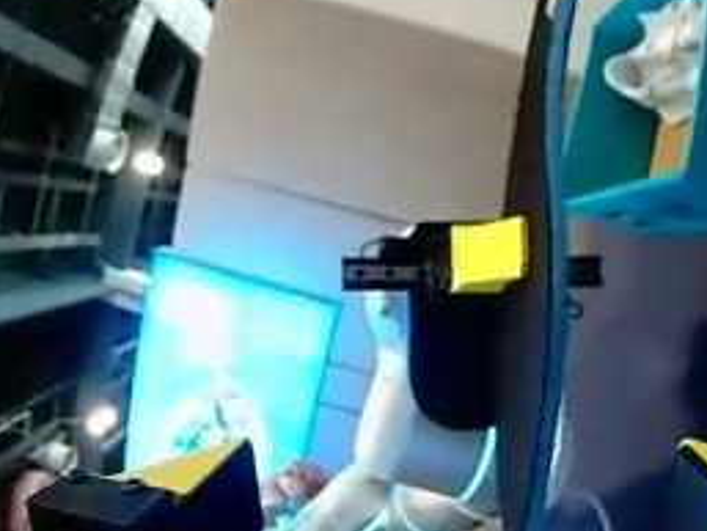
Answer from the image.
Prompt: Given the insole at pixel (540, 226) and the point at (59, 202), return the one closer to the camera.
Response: insole at pixel (540, 226)

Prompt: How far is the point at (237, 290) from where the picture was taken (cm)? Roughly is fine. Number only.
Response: 184

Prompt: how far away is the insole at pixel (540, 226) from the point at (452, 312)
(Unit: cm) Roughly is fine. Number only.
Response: 13

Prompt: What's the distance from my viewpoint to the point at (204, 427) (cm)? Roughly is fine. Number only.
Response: 191

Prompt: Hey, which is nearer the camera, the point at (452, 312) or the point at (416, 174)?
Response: point at (452, 312)

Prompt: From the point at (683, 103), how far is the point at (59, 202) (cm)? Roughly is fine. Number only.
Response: 674

